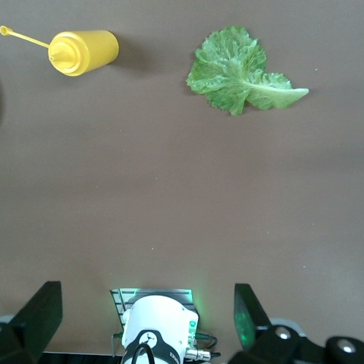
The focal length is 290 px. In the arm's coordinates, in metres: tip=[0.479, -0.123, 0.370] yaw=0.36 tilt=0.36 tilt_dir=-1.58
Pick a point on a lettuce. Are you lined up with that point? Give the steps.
Lettuce: at (240, 72)
Spot straight below the gripper: (190, 121)
Gap right in the picture ~ 0.074 m
Gap up in the picture ~ 0.082 m
Picture right, in the arm's axes = (cos(yaw), sin(yaw)) = (cos(0.36), sin(0.36)) = (0.936, 0.352)
Picture up, in the arm's axes = (-sin(yaw), cos(yaw)) = (-0.352, 0.936)
Move = gap right * picture right + gap up * picture up = 0.074 * (0.936, 0.352) + 0.082 * (-0.352, 0.936) = (0.040, 0.103) m
Goal = tip + move = (0.479, -0.123) + (0.040, 0.103) = (0.519, -0.020) m
Distance to move = sqrt(0.040**2 + 0.103**2) = 0.110 m
Lined up (within 0.02 m)? 0.110 >= 0.02, so no
